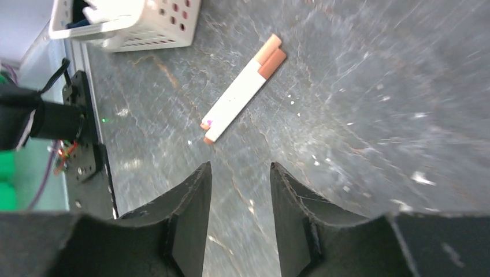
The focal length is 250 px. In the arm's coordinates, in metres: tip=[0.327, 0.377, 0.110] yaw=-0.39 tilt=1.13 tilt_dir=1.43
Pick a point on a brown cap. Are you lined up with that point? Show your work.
Brown cap: at (278, 57)
Going straight down, the gripper lands at: (288, 173)
Gap right in the picture ≈ -0.003 m
Gap up in the picture ≈ 0.111 m
Picture right, in the arm's axes = (cos(yaw), sin(yaw)) = (cos(-0.39), sin(-0.39)) = (0.925, -0.380)
Picture up, in the arm's axes = (-sin(yaw), cos(yaw)) = (0.380, 0.925)
Move = gap right × picture right + gap up × picture up = -0.003 × (0.925, -0.380) + 0.111 × (0.380, 0.925) = (0.039, 0.104) m
Target = tip + move = (0.327, 0.377) + (0.039, 0.104) = (0.366, 0.481) m
Length of the move = √(0.039² + 0.104²) = 0.111 m
Lined up (within 0.02 m)? 0.111 ≥ 0.02, so no
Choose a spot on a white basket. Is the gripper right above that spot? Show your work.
White basket: at (159, 27)
Going straight down, the gripper lands at: (288, 173)
Gap right in the picture ≈ -0.121 m
Gap up in the picture ≈ 0.158 m
Picture right, in the arm's axes = (cos(yaw), sin(yaw)) = (cos(-0.39), sin(-0.39)) = (0.925, -0.380)
Picture up, in the arm's axes = (-sin(yaw), cos(yaw)) = (0.380, 0.925)
Move = gap right × picture right + gap up × picture up = -0.121 × (0.925, -0.380) + 0.158 × (0.380, 0.925) = (-0.052, 0.192) m
Target = tip + move = (0.327, 0.377) + (-0.052, 0.192) = (0.275, 0.569) m
Length of the move = √((-0.052)² + 0.192²) = 0.199 m
Lined up (within 0.02 m)? 0.199 ≥ 0.02, so no
